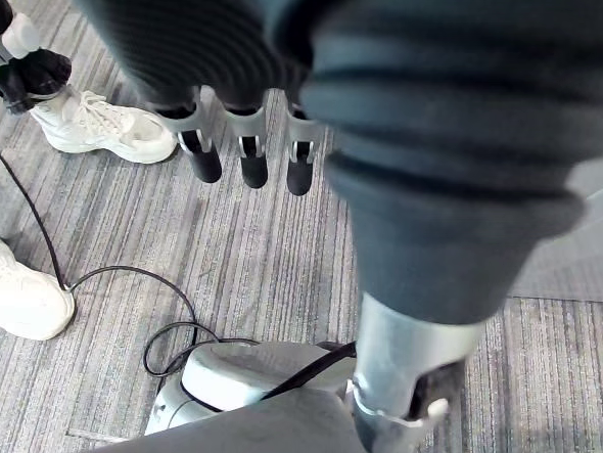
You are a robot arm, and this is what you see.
Prompt: Given pixel [365, 346] and pixel [6, 365], return the one farther from the camera. Answer in JSON.
Response: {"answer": "pixel [6, 365]"}

Prompt: i need the depth for pixel [41, 201]
Report lengths in centimeters. Answer in JSON.
Response: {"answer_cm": 58.9}

Prompt: what is distance of pixel [488, 93] to the camera
Report lengths in centimeters. Answer in JSON.
Response: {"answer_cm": 4.3}

Prompt: How far away from the viewer does pixel [199, 324] sit? Report lengths in centimeters. Answer in JSON.
Response: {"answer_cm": 48.6}

Prompt: From the camera, how far is pixel [49, 356]? Report lengths in centimeters. Answer in JSON.
Response: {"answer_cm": 48.5}

Prompt: Could you tell me how far apart pixel [365, 346] and pixel [343, 297] really are? Report lengths in centimeters. Answer in JSON.
Response: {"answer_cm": 43.0}

